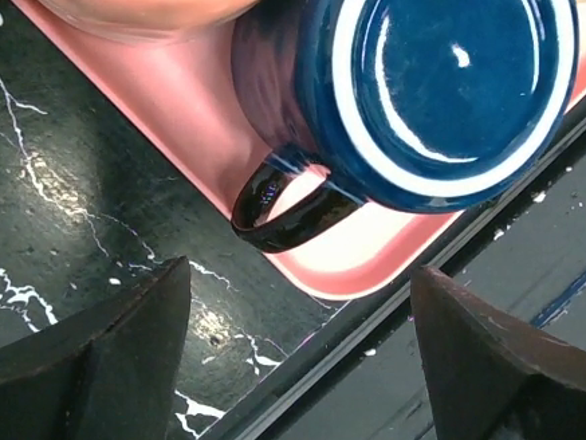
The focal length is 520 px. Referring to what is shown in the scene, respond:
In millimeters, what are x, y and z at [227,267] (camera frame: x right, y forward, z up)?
(-27, 222, -20)

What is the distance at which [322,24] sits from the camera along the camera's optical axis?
120mm

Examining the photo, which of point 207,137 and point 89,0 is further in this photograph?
point 207,137

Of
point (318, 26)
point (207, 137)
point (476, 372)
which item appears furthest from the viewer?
point (207, 137)

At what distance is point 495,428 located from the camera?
0.085 m

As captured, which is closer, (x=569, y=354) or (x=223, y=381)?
(x=569, y=354)

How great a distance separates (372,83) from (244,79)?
0.066 meters

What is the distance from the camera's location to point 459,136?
0.136 meters

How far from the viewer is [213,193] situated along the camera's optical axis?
0.649 feet

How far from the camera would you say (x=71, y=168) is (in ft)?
0.635

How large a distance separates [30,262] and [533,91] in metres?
0.182

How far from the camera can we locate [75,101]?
0.188m

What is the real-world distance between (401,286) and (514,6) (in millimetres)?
148

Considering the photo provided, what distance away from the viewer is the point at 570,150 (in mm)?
255

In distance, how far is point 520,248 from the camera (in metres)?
0.260

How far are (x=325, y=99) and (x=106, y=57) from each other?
0.097 m

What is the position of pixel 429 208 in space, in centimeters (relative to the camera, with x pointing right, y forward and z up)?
(3.7, 14.1, 0.3)

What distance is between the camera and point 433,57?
0.130 metres

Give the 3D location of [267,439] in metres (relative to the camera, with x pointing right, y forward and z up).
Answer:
(-0.012, 0.252, -0.105)

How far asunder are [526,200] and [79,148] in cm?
20.4

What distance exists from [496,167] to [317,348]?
0.138 m

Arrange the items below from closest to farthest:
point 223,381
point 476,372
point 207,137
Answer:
point 476,372
point 207,137
point 223,381

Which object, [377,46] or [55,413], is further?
[377,46]
